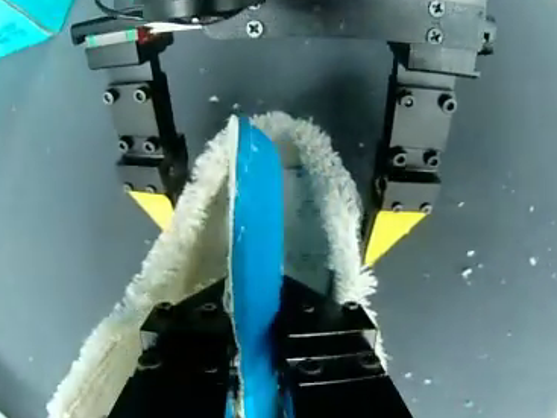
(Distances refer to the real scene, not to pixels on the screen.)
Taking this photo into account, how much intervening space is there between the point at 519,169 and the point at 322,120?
11.5 centimetres

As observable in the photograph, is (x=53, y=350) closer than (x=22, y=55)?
Yes

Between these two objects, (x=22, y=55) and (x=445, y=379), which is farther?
(x=22, y=55)

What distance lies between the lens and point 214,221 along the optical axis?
0.115m

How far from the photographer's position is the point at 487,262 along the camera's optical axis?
141 millimetres

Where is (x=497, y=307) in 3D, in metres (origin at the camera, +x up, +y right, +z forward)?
(-0.058, 0.118, 0.138)

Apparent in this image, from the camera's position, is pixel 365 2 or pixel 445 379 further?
pixel 445 379

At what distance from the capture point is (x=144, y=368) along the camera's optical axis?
0.067 m

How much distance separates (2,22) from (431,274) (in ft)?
1.146

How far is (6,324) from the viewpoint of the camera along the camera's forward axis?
0.622 ft

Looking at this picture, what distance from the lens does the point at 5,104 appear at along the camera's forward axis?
0.661 feet

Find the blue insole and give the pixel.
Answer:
(255, 247)

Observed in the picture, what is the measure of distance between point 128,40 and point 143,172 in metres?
0.049

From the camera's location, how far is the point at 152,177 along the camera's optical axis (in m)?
0.114

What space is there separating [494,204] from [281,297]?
0.403 feet

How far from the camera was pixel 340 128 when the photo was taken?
15.5 centimetres

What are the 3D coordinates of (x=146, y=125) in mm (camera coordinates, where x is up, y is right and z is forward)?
(29, -47, 105)

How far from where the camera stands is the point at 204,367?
0.228 ft
